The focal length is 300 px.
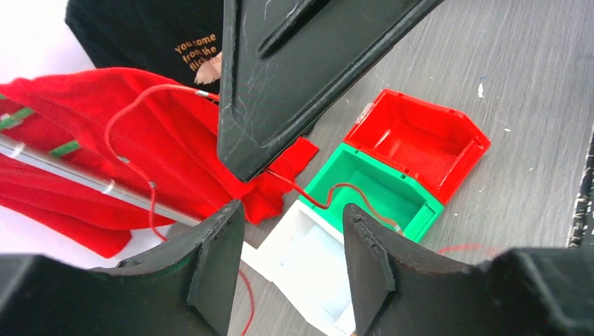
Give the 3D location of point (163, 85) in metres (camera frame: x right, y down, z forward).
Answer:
(-0.135, -0.086, 0.305)

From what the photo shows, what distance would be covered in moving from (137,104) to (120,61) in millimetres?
310

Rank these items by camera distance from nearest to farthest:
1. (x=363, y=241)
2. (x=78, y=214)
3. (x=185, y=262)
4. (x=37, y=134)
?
(x=185, y=262) → (x=363, y=241) → (x=37, y=134) → (x=78, y=214)

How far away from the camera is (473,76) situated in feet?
1.757

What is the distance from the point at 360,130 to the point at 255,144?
44.9cm

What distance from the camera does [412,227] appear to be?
426mm

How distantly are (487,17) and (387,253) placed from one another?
26.80 inches

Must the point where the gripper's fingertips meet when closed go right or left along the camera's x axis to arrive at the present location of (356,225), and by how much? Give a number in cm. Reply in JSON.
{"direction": "right", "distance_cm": 2.5}

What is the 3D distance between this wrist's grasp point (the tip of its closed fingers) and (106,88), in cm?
26.3

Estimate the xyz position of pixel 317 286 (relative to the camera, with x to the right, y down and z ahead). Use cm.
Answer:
(3.4, 19.1, 49.5)

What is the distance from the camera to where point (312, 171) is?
0.606 metres

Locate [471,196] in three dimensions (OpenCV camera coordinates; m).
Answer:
(0.261, 0.040, 0.451)

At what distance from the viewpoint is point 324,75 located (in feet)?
0.274

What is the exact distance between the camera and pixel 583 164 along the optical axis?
0.402 meters

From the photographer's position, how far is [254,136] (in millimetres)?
87

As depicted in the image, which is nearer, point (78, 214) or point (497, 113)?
point (497, 113)

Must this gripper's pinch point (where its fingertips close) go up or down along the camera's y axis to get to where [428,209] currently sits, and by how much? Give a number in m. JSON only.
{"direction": "down", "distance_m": 0.039}

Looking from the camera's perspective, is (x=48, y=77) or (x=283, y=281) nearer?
(x=48, y=77)

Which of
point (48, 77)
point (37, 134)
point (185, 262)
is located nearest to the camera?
point (185, 262)

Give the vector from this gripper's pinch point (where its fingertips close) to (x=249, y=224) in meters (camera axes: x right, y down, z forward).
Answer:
(-0.096, 0.094, 0.473)

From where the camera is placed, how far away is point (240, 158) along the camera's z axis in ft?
0.288

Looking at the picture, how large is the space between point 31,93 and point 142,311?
357 mm

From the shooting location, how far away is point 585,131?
0.419 meters

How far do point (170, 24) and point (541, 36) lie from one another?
62.8 centimetres

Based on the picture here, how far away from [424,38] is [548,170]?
1.170 feet

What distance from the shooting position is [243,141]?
0.087 meters

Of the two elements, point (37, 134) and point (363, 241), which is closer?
point (363, 241)
